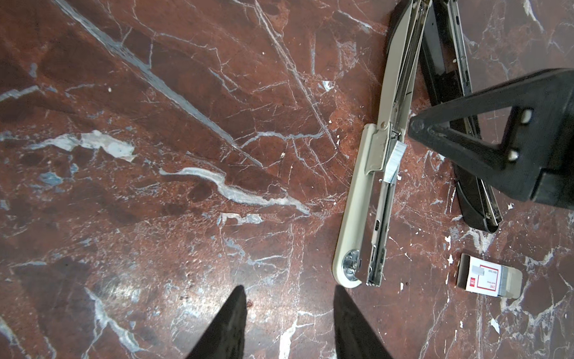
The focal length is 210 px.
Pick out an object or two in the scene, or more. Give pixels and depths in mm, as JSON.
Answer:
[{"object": "black stapler", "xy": [443, 59], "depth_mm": 237}]

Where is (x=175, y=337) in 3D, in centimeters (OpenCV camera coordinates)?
(-8.4, 11.1, 16.3)

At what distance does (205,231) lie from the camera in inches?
6.69

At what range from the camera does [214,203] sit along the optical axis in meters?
0.17

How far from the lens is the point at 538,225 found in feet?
1.10

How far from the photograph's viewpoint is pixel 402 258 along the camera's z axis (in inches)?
9.44

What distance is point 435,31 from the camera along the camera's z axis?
0.25 metres

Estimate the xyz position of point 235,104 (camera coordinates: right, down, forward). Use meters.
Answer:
(-0.043, -0.058, 0.178)

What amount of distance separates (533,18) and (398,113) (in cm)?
36.1

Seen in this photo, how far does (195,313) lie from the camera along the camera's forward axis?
168mm

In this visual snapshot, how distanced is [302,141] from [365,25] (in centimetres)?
13.9

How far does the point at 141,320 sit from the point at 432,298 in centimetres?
29.9

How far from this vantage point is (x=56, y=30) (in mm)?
139

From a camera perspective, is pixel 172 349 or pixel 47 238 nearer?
pixel 47 238

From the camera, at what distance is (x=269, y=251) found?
0.19 m

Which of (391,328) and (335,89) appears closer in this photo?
(335,89)

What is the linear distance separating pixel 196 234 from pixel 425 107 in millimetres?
279

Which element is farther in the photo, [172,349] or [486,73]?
[486,73]
